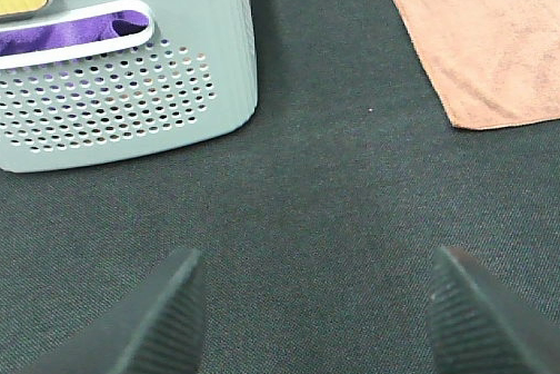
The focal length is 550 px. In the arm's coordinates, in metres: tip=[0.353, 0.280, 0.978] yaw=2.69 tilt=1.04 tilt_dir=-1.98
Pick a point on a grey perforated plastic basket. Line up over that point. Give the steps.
Grey perforated plastic basket: pixel (130, 68)
Going straight down, the gripper lands: below the image
Gap right in the image ~ -0.135 m
Gap up in the image ~ 0.232 m
Image right, in the arm's axes = (cos(yaw), sin(yaw)) = (cos(2.69), sin(2.69)) = (-0.900, 0.436)
Image up, in the arm's axes = (-sin(yaw), cos(yaw)) = (-0.436, -0.900)
Move = gap right * image right + gap up * image up = -0.135 * (-0.900, 0.436) + 0.232 * (-0.436, -0.900) = (0.020, -0.268) m
Goal = tip + move = (0.353, 0.280) + (0.020, -0.268) = (0.373, 0.012) m
Distance to move = sqrt(0.020**2 + (-0.268)**2) = 0.269 m
Lined up to begin with (within 0.02 m)? 0.269 >= 0.02, so no
